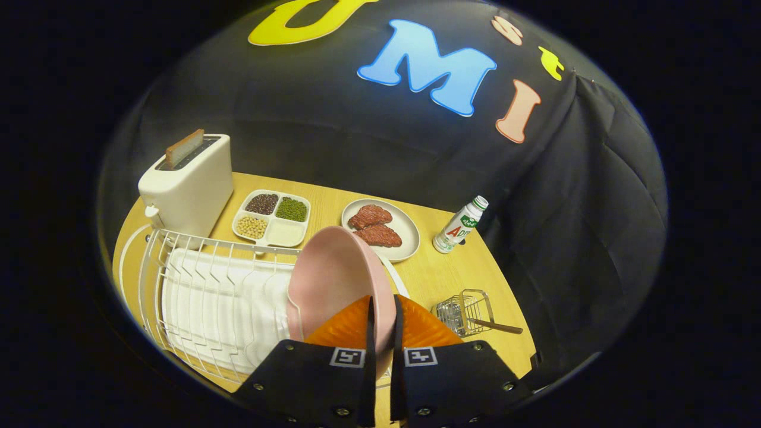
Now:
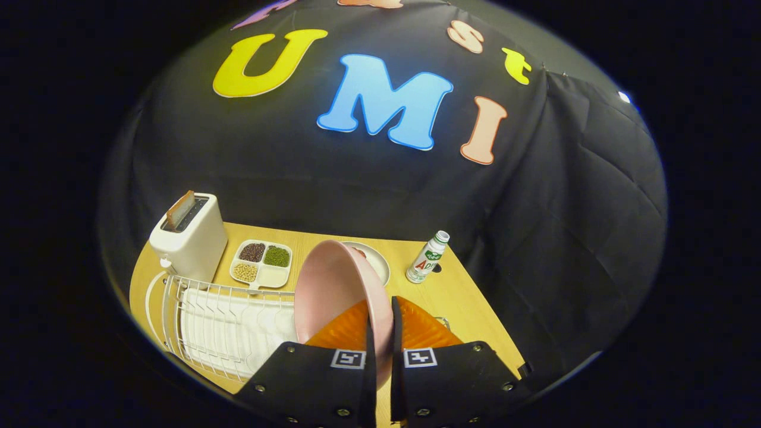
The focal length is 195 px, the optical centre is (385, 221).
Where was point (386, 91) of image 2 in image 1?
[433, 55]
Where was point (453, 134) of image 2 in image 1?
[491, 107]
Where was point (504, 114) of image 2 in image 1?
[538, 100]
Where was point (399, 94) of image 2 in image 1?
[446, 61]
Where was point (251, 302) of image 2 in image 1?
[256, 265]
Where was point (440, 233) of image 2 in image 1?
[479, 198]
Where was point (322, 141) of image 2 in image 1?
[359, 92]
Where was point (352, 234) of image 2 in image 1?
[377, 193]
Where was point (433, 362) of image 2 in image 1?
on the gripper
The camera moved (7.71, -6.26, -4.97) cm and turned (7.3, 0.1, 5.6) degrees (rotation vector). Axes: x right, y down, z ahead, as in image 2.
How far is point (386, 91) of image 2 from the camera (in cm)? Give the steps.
Same point in image 1: (433, 55)
Lens distortion: too large to triangulate
Depth ≈ 42.0 cm
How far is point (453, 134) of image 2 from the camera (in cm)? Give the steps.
Same point in image 1: (491, 107)
Lens distortion: too large to triangulate
Depth ≈ 54.7 cm
